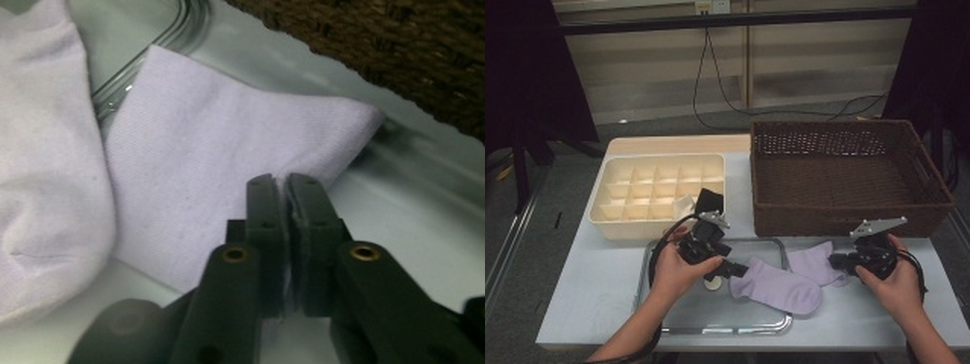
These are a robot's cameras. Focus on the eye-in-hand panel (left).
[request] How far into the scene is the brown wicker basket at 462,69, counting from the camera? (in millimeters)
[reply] 100
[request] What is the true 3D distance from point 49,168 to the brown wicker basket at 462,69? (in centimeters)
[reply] 14.3
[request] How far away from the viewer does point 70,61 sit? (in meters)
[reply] 0.165
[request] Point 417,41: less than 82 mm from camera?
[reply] no
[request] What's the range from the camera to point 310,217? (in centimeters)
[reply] 7.5
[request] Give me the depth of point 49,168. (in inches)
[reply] 4.7
